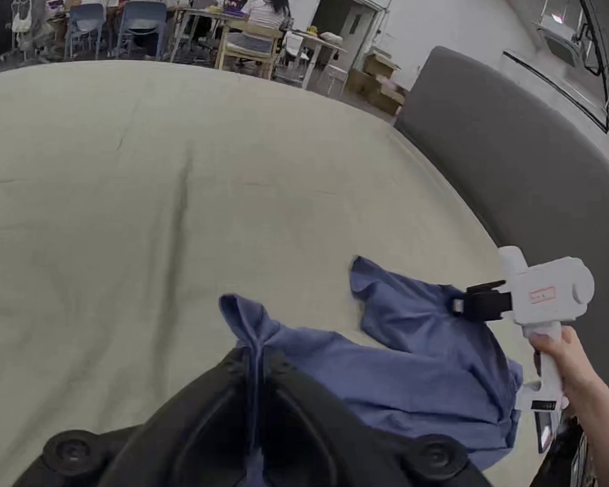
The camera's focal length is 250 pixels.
1. The point at (273, 201) — depth?
38.2 cm
2. The point at (147, 305) — depth?
20.5 cm
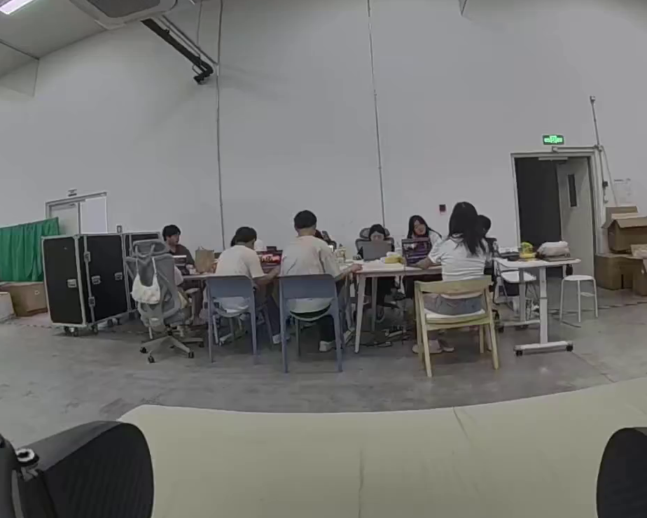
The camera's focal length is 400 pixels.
3. The point at (85, 370) — depth?
333.8 cm
4. The point at (544, 76) — depth?
533.7 cm
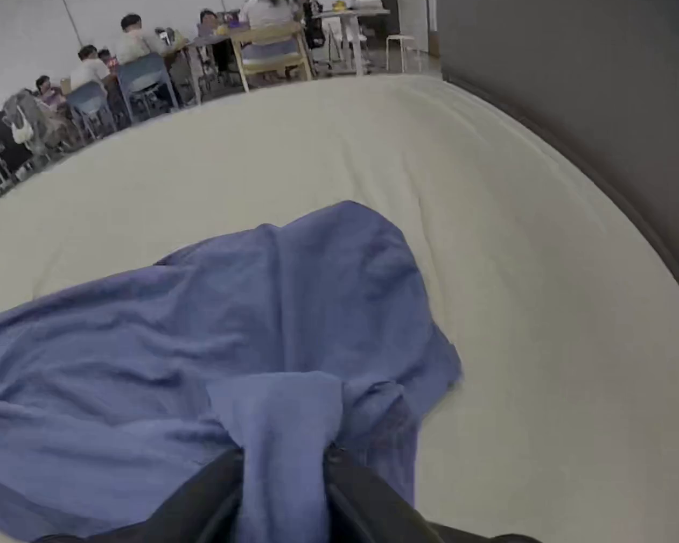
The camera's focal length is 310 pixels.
5. The point at (164, 386) — depth?
20.5 cm
6. The point at (214, 442) — depth?
13.7 cm
